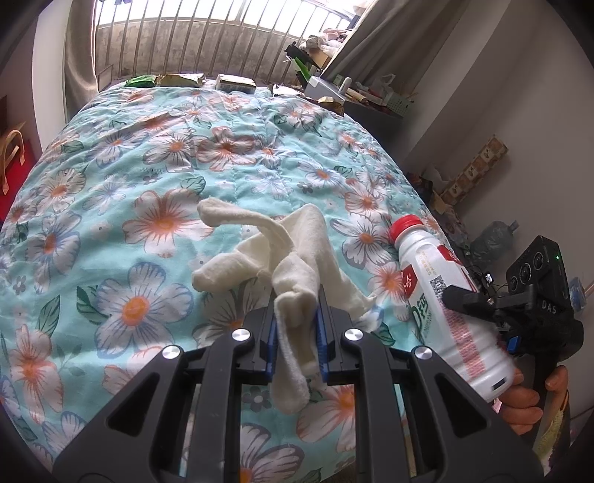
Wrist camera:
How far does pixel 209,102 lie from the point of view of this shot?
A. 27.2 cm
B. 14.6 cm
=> A. 27.2 cm
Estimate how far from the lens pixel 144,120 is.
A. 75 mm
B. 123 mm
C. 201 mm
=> C. 201 mm
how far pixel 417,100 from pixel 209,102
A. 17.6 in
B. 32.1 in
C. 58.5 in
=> C. 58.5 in
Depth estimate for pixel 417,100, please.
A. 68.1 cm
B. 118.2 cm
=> B. 118.2 cm
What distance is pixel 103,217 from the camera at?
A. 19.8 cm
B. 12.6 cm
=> B. 12.6 cm
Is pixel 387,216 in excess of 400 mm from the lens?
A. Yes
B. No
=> B. No
